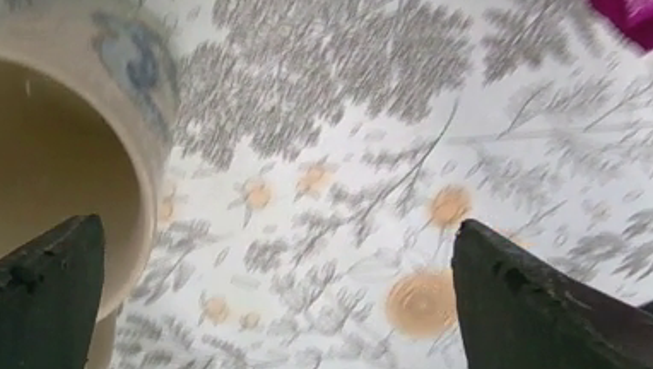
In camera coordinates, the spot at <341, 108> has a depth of 34 cm.
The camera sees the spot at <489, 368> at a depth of 13 cm.
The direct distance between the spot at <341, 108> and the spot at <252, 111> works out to 4 cm.
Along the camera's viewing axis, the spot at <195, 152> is 34 cm out.
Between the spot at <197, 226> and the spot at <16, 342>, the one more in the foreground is the spot at <16, 342>.
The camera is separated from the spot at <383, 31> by 33 cm.
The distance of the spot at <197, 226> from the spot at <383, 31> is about 13 cm.
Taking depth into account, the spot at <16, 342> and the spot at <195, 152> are 25 cm apart.
